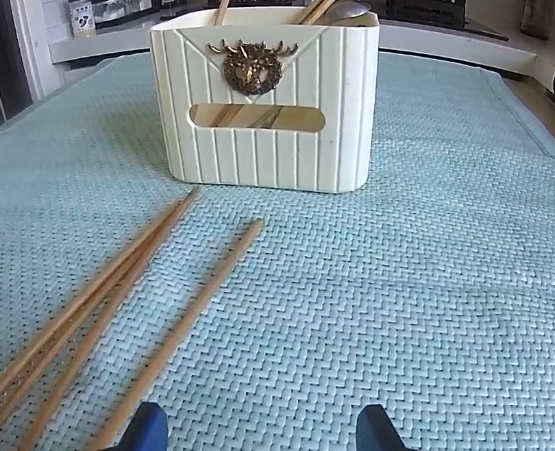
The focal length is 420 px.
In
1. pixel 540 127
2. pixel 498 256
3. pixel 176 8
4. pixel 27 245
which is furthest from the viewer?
pixel 176 8

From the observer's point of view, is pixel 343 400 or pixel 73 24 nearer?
pixel 343 400

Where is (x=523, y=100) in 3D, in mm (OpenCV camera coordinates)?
(390, -216, 574)

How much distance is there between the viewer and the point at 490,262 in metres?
0.251

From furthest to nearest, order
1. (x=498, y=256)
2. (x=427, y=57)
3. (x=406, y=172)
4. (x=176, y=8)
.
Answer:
(x=176, y=8), (x=427, y=57), (x=406, y=172), (x=498, y=256)

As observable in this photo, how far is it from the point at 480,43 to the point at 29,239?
0.772 m

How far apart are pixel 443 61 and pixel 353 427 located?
2.346 ft

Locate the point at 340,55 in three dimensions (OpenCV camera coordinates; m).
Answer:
(0.040, -0.108, 0.250)

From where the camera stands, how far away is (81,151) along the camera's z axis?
0.406 metres

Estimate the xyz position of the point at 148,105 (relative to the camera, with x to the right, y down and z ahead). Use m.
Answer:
(-0.161, -0.158, 0.509)

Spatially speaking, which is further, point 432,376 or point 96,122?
point 96,122

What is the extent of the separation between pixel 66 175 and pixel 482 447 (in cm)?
39.0

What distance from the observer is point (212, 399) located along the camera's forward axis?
173 millimetres

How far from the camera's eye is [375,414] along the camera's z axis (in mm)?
101

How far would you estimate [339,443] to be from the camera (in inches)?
6.10

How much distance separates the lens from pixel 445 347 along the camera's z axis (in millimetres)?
195

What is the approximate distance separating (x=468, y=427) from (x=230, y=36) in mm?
258

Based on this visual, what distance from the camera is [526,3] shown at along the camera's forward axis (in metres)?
0.956

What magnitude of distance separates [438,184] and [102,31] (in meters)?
0.856

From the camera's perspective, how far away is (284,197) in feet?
0.993

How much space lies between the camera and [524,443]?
0.481 feet

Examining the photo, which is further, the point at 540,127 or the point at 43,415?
the point at 540,127

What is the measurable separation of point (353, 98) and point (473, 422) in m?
0.206
